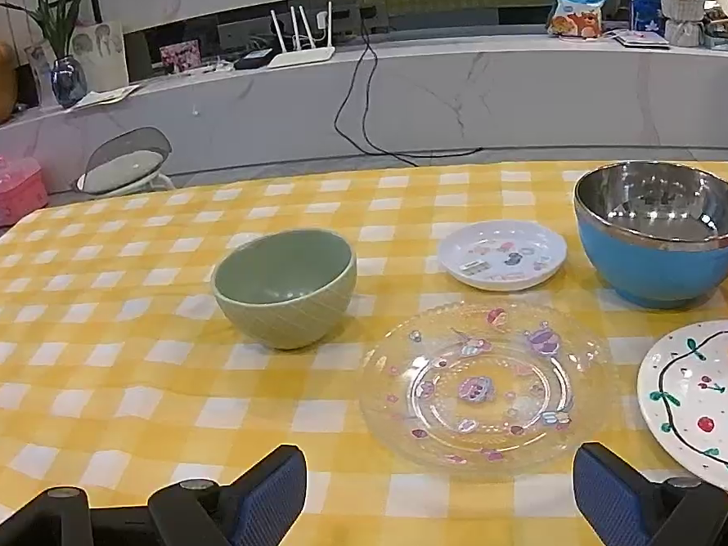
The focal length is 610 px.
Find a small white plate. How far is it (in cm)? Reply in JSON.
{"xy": [502, 254], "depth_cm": 46.4}
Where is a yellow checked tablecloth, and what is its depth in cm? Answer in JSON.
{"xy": [110, 354], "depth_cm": 40.2}
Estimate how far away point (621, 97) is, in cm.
161.7
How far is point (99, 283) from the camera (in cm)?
49.0
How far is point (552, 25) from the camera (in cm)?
169.5
